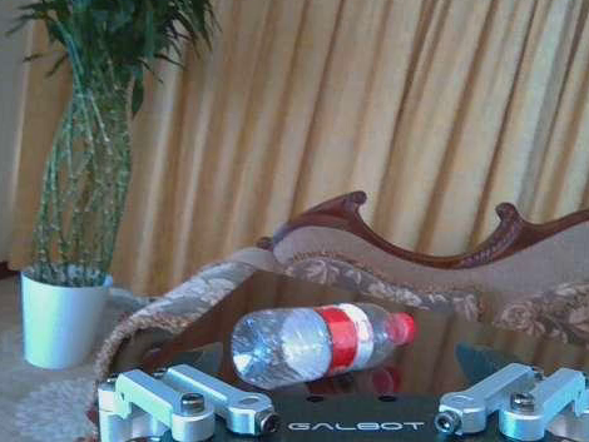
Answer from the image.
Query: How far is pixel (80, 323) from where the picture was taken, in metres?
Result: 1.913 metres
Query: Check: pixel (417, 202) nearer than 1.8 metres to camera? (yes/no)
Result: no
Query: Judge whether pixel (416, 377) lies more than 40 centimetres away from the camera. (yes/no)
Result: yes
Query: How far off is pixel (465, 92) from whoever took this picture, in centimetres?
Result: 229.2 centimetres
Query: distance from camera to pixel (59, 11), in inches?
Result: 68.0 inches
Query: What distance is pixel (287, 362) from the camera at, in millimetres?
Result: 387 millimetres
